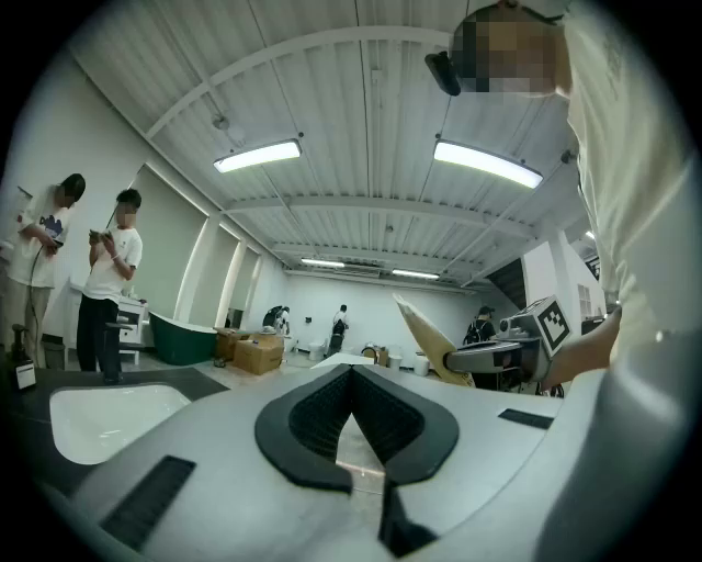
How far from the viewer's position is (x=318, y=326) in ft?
16.390

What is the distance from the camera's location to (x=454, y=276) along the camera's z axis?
4.575 m

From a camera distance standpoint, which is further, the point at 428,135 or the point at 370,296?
the point at 370,296

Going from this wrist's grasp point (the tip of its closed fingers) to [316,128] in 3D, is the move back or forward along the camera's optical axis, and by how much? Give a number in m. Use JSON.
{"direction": "forward", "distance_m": 1.252}

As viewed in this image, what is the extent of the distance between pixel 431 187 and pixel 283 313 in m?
4.002

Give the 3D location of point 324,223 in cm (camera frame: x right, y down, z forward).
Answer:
(-54.7, -115.1, 315.8)

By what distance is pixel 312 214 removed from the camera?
2.912 meters

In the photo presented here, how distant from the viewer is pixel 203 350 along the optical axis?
2082mm

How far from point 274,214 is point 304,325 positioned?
340.4cm

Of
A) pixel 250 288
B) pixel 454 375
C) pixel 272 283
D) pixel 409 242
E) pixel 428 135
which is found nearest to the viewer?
pixel 454 375

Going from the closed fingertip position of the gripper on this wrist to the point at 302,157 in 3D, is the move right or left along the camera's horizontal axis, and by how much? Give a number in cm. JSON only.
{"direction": "left", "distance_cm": 62.6}

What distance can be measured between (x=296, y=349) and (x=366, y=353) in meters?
2.243

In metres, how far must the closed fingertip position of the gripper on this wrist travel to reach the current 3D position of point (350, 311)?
5.021

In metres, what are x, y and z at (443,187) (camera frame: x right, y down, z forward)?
(1.227, -1.257, 1.865)

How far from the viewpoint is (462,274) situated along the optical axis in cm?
441.6

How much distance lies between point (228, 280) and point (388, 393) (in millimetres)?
4300

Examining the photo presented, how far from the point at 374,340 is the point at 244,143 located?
5244mm

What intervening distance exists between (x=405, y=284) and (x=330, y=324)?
8.582 ft

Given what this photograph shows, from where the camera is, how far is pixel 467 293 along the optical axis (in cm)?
490.4

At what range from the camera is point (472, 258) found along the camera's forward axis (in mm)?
3520

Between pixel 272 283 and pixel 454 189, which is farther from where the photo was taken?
pixel 272 283

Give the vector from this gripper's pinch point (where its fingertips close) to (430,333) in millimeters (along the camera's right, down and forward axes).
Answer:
(107, 23, 112)

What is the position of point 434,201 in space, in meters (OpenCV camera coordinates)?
(1.235, -1.185, 2.163)

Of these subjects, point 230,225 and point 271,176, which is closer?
point 271,176

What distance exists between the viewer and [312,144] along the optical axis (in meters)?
1.552

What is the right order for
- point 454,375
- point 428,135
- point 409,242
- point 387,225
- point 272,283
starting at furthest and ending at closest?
1. point 272,283
2. point 409,242
3. point 387,225
4. point 428,135
5. point 454,375

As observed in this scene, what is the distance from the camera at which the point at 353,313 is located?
16.509ft
